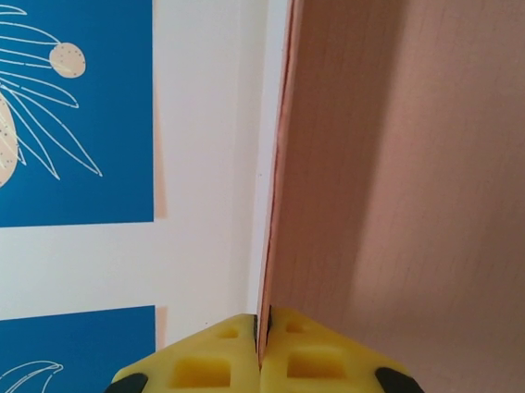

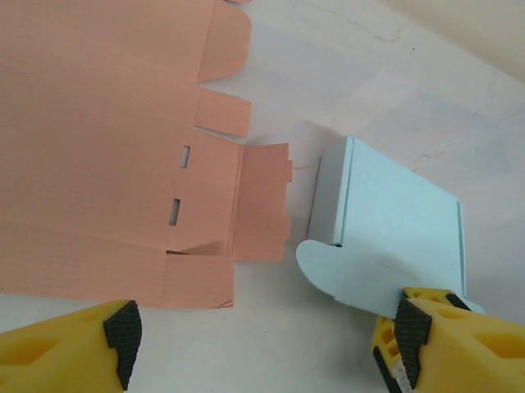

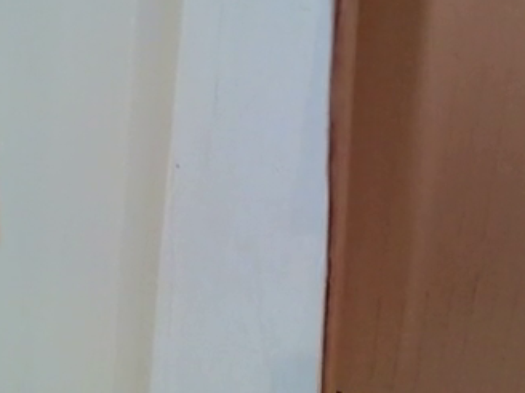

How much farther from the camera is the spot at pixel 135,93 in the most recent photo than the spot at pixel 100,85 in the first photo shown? 63 millimeters
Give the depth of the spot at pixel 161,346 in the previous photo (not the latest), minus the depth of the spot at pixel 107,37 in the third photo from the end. -193 millimeters
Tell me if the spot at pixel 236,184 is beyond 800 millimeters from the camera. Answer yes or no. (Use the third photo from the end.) No
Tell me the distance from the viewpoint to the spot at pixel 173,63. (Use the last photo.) 461 millimeters
